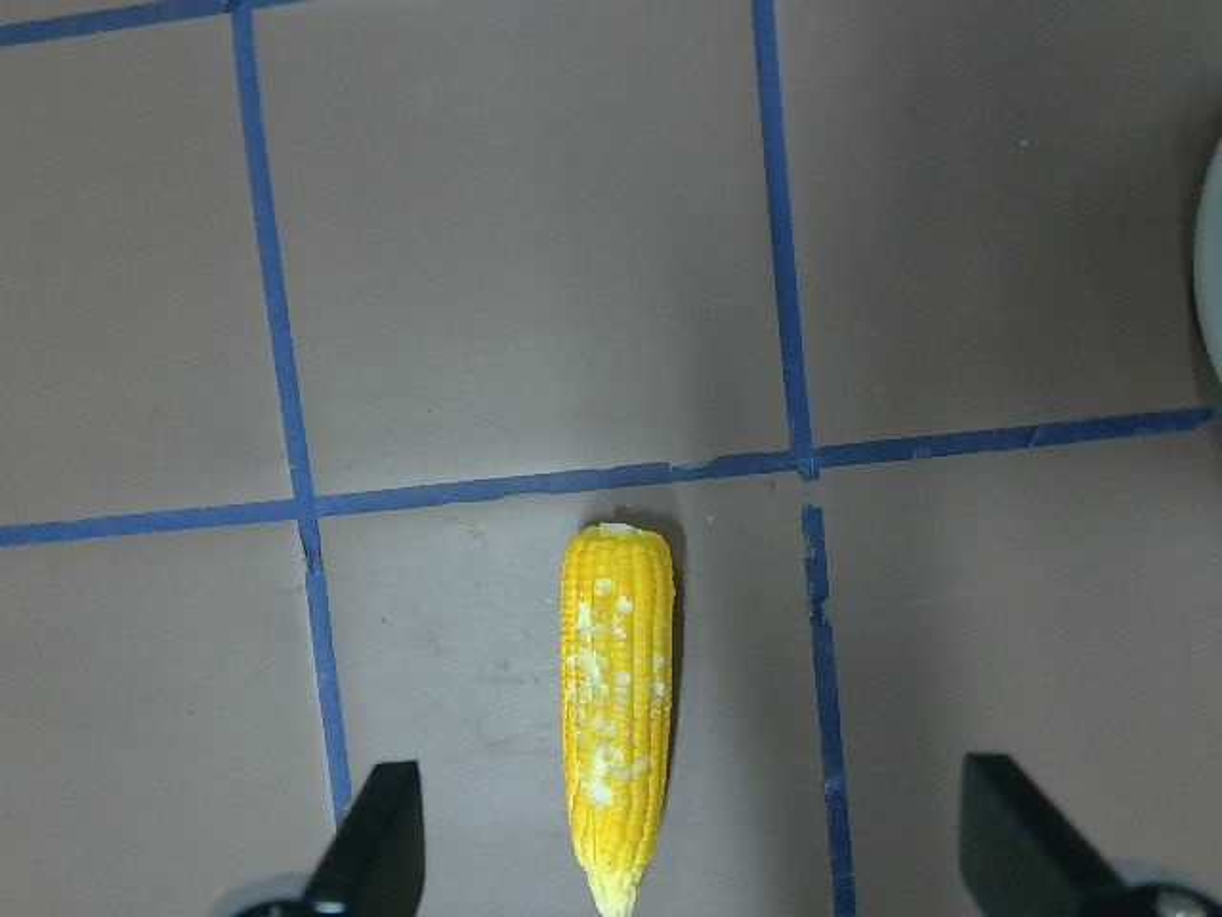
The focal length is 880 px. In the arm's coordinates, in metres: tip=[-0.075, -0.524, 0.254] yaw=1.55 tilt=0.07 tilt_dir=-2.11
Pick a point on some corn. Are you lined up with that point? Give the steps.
Corn: pixel (617, 581)
Going straight down, the gripper lands at: (677, 545)
Gap right in the picture ≈ -0.026 m
Gap up in the picture ≈ -0.008 m
Picture right, in the arm's axes = (cos(yaw), sin(yaw)) = (cos(1.55), sin(1.55)) = (0.021, 1.000)
Picture up, in the arm's axes = (-sin(yaw), cos(yaw)) = (-1.000, 0.021)
Move = gap right * picture right + gap up * picture up = -0.026 * (0.021, 1.000) + (-0.008) * (-1.000, 0.021) = (0.007, -0.026) m
New position = tip + move = (-0.075, -0.524) + (0.007, -0.026) = (-0.068, -0.550) m
Length of the move = sqrt(0.007^2 + (-0.026)^2) = 0.027 m
Lined up (within 0.02 m)? 0.027 >= 0.02, so no
